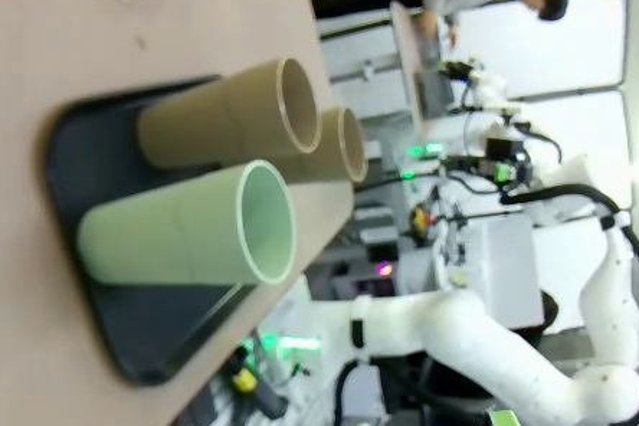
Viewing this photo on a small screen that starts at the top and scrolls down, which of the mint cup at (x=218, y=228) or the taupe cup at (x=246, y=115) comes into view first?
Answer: the taupe cup
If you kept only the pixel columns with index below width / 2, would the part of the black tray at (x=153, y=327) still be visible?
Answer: yes
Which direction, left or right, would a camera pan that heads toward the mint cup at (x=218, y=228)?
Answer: left
